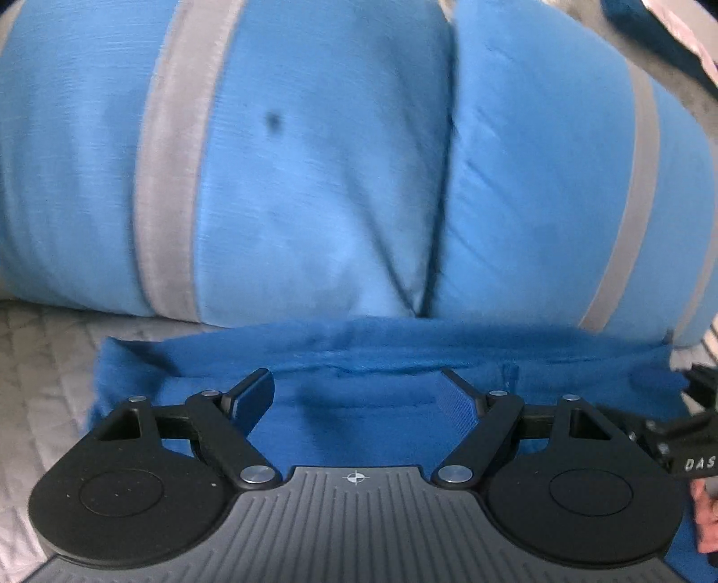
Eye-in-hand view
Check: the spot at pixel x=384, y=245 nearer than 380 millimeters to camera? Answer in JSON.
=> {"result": true}
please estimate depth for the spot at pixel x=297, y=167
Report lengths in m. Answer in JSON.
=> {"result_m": 0.179}
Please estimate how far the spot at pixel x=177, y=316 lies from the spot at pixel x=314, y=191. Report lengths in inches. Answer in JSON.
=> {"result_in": 5.6}
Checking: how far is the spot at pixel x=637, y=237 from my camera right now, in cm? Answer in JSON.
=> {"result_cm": 22.2}
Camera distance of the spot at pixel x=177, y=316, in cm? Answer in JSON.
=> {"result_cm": 22.8}
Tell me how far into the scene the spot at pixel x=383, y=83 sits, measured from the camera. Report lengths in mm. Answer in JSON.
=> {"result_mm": 174}
